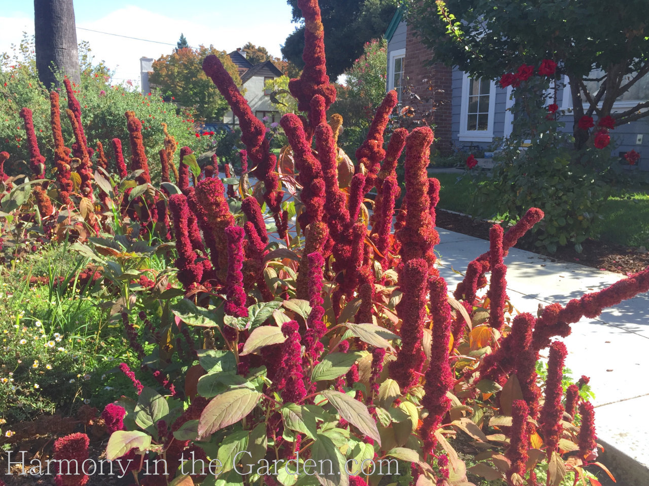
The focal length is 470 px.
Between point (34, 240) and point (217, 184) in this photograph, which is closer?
point (217, 184)

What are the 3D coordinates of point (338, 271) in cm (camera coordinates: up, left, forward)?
(-10, -5, 162)

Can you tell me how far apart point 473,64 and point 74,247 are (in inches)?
219

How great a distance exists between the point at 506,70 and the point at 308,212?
5.48m

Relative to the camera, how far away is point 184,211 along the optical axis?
65.9 inches

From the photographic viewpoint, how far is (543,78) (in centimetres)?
525

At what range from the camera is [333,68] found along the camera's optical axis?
29578 mm

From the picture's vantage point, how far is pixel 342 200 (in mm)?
1660

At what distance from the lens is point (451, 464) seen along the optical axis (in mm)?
1422

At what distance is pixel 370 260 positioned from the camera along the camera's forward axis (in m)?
1.97

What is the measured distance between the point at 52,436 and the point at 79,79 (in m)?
9.39

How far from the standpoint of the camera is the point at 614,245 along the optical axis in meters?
5.21

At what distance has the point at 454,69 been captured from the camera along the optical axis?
42.6 feet

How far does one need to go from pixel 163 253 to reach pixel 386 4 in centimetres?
2592

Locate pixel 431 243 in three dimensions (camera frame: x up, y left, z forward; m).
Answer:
(0.00, -0.36, 1.58)

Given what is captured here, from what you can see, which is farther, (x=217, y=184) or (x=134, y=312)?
(x=134, y=312)

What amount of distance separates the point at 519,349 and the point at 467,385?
473mm

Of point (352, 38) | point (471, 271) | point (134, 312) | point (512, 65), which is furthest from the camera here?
point (352, 38)

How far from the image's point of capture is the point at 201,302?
1832 mm

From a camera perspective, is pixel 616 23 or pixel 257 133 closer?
pixel 257 133

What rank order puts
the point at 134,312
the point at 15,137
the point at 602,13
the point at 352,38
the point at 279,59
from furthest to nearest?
the point at 279,59, the point at 352,38, the point at 15,137, the point at 602,13, the point at 134,312

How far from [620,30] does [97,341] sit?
552cm

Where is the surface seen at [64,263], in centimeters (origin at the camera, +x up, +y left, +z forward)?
(-14, 181, 330)
